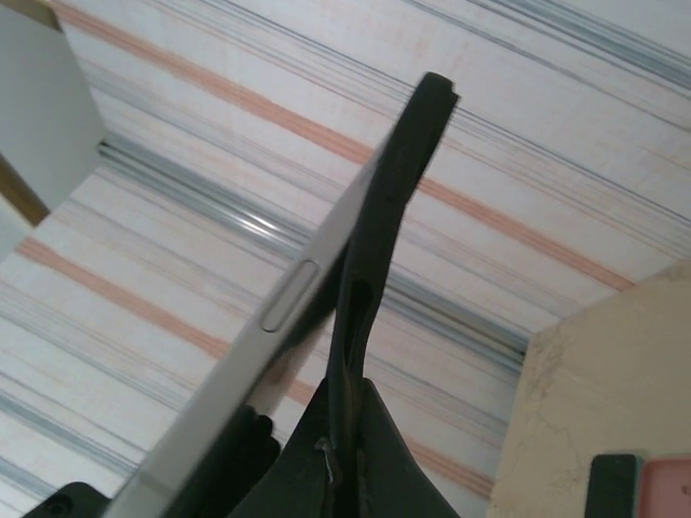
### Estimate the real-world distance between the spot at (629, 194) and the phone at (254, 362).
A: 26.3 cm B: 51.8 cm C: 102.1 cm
B

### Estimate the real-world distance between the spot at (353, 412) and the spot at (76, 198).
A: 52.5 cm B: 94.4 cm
B

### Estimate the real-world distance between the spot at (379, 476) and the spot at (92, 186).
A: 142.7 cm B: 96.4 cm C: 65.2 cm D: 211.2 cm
B

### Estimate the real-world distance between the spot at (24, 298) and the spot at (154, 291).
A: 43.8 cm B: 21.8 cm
B

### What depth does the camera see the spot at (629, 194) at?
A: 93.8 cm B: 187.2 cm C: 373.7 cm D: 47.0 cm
D

